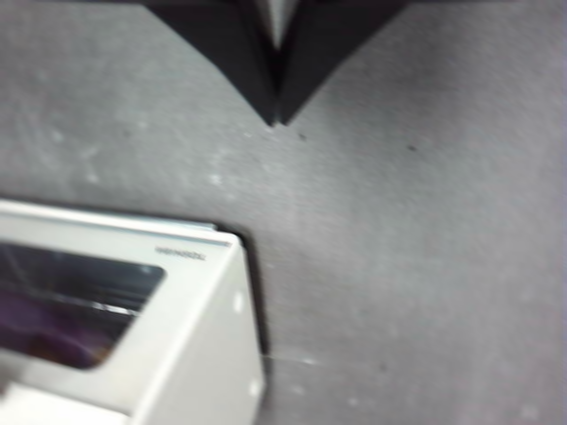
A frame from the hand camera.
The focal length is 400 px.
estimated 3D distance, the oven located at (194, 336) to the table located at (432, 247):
0.187m
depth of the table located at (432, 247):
0.309m
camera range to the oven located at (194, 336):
0.256m
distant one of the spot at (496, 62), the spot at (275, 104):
the spot at (496, 62)
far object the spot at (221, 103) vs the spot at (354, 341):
the spot at (354, 341)
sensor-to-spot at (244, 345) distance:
0.355m
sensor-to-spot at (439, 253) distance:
0.310m
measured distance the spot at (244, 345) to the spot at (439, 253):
0.182m
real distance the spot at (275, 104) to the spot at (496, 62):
0.177m
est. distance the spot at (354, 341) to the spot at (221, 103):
0.265m
